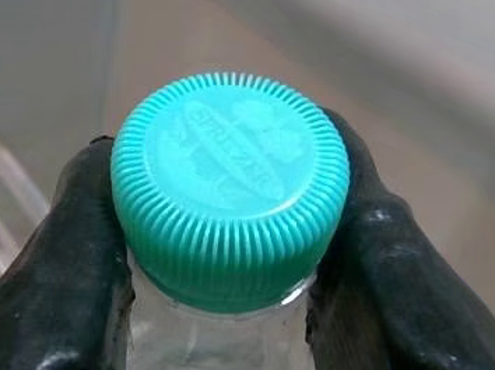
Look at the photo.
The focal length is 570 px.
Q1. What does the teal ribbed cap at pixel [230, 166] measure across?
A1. 30 millimetres

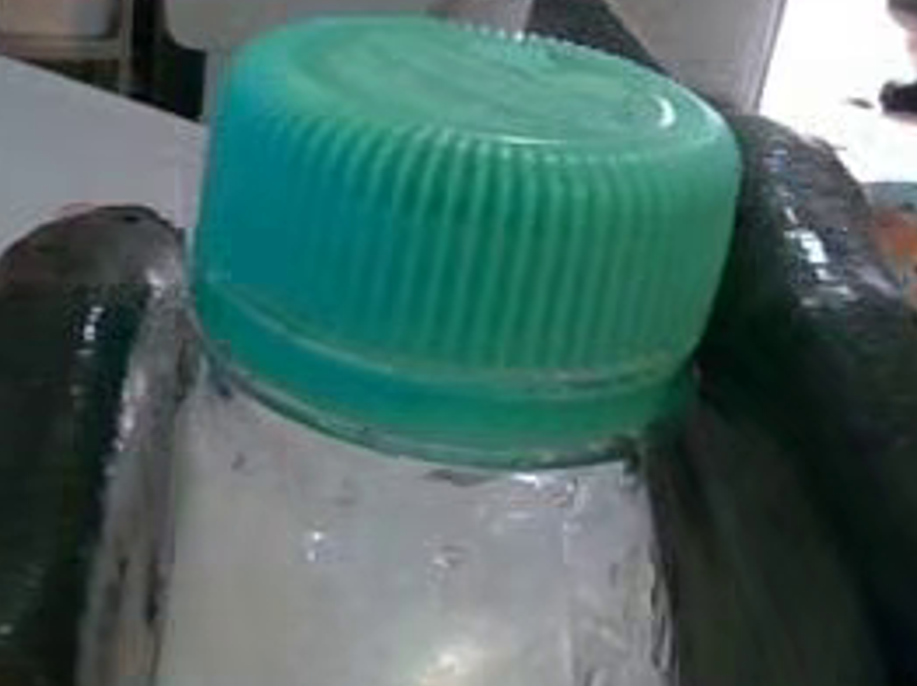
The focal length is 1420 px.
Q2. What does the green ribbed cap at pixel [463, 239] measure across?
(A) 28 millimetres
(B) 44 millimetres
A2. A

